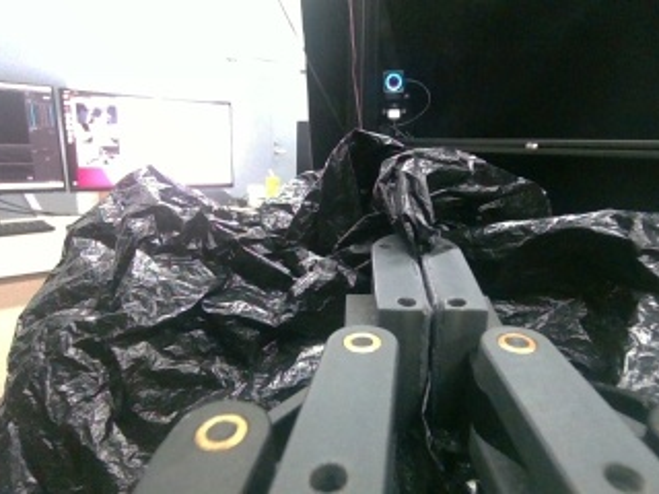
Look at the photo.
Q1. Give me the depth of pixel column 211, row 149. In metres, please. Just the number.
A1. 1.859

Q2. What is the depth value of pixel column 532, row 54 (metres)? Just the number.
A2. 1.135

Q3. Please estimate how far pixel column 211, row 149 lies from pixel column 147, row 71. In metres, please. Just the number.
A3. 0.851

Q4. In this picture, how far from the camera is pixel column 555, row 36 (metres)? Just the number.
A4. 1.070

